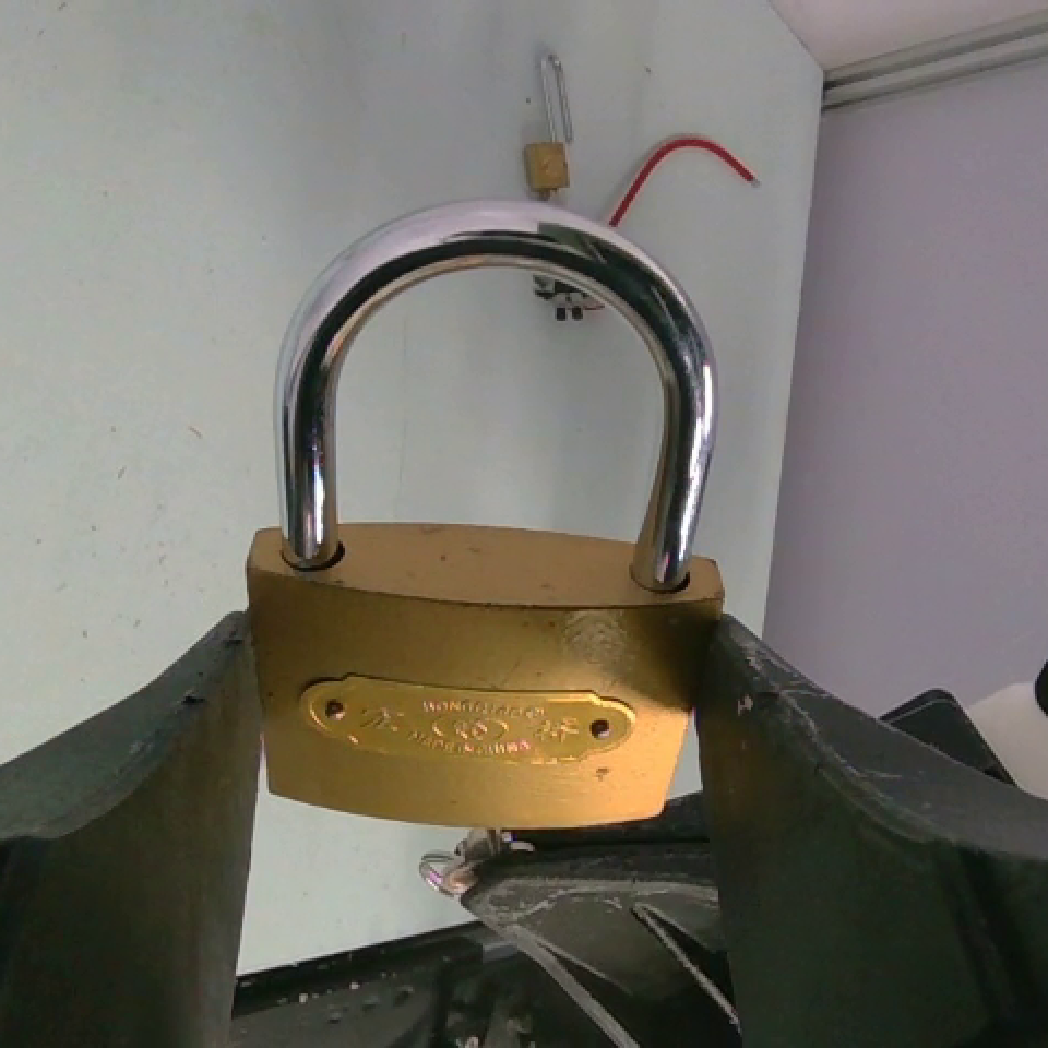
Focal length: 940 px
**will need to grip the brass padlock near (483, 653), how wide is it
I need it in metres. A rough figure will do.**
0.06 metres

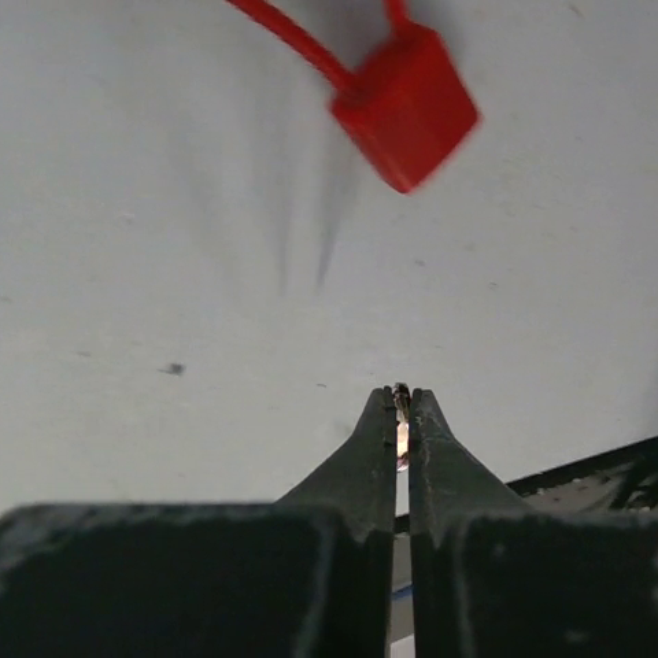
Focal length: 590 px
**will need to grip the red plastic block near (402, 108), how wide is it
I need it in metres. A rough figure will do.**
0.03 metres

